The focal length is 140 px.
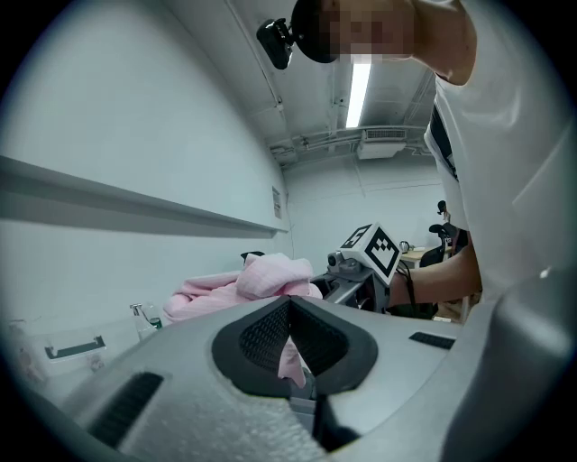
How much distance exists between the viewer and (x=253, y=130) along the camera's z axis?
1.609 m

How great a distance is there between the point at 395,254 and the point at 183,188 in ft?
3.147

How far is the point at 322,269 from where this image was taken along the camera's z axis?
2502mm

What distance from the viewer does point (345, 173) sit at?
96.15 inches

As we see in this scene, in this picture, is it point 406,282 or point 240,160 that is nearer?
point 406,282

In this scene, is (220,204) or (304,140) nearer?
(220,204)

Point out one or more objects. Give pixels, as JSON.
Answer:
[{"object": "garment", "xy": [261, 274]}]

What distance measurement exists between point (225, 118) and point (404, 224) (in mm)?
3212

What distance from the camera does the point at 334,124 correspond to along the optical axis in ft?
5.679

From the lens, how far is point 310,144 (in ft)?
7.035

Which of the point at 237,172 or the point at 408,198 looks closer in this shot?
the point at 237,172

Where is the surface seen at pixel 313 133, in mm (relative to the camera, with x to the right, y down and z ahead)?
(419, -1544, 1836)

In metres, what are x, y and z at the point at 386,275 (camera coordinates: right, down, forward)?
(0.128, 0.056, 0.148)

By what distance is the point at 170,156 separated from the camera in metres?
0.580

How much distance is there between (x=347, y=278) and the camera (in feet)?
0.543

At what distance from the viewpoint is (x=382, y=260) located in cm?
15.4

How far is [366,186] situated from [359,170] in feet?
1.120

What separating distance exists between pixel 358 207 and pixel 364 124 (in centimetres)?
148.6
